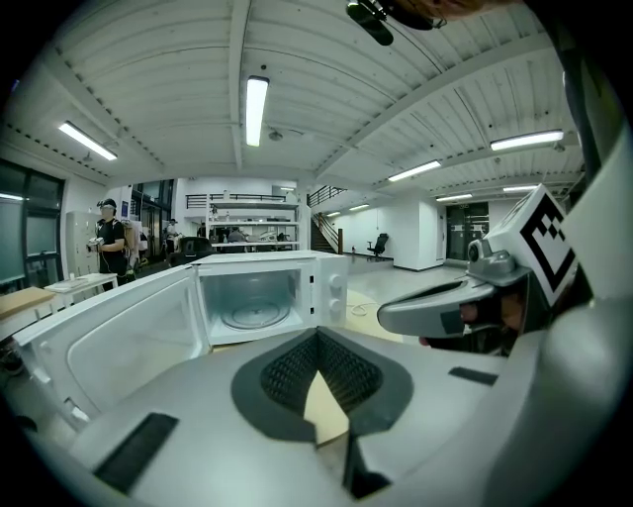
* **real distance the point at x=396, y=137 to the point at x=205, y=242:** 11 feet
* **the point at x=396, y=137 vs the point at x=312, y=150 nearer:** the point at x=396, y=137
* **the point at x=219, y=233 vs the point at x=263, y=148 closest:** the point at x=263, y=148
* **distance the point at x=263, y=148 to the point at x=312, y=150:** 3 feet
* **farthest of the point at x=205, y=242 and the point at x=438, y=162:** the point at x=438, y=162
* **measured depth of the point at x=188, y=308:** 1 foot
